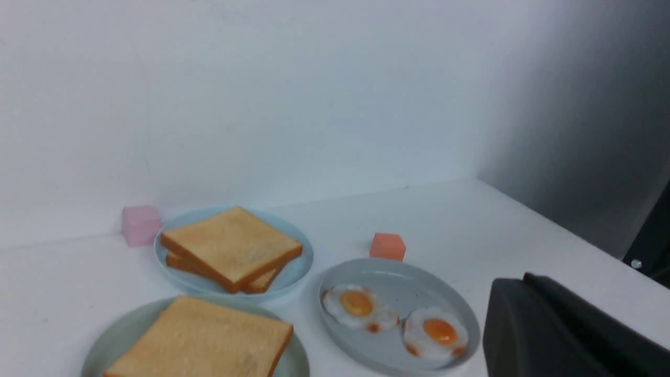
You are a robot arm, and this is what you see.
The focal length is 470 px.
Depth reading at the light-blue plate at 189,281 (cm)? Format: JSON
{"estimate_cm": 52.2}
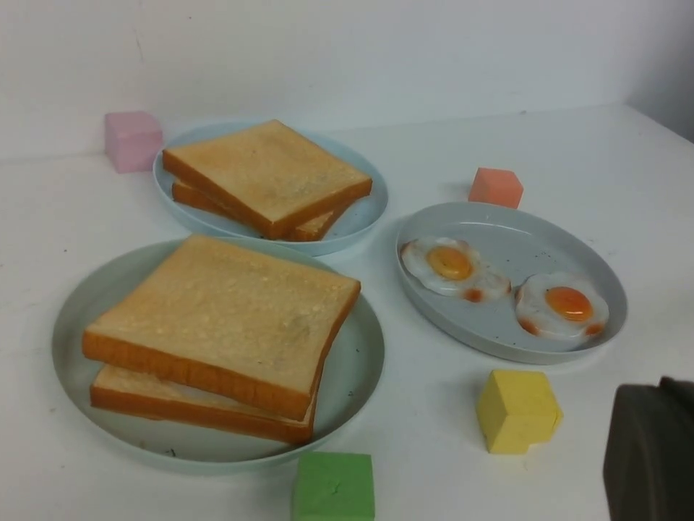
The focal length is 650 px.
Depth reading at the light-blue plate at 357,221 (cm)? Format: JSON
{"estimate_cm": 56.6}
